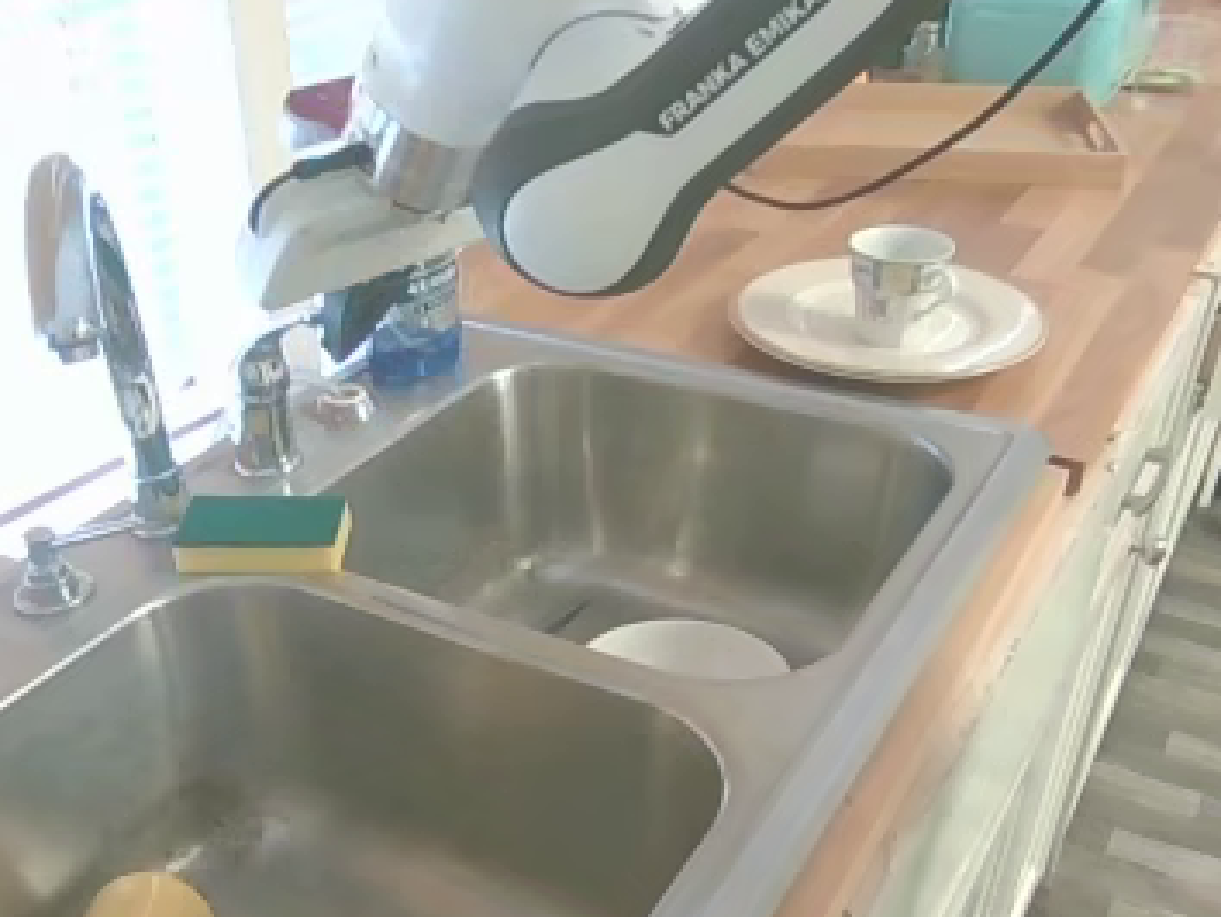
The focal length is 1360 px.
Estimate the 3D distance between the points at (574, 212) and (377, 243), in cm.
20.1
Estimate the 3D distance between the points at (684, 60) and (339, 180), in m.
0.233
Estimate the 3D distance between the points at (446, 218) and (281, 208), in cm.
12.1
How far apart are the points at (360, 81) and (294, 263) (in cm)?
10.1
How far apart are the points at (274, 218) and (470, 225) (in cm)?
14.9
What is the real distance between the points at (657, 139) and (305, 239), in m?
0.225
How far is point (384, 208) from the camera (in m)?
0.745
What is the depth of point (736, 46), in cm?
54.6
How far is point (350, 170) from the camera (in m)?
0.723
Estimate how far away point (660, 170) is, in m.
0.587
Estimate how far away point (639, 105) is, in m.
0.572
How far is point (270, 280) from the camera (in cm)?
73.7
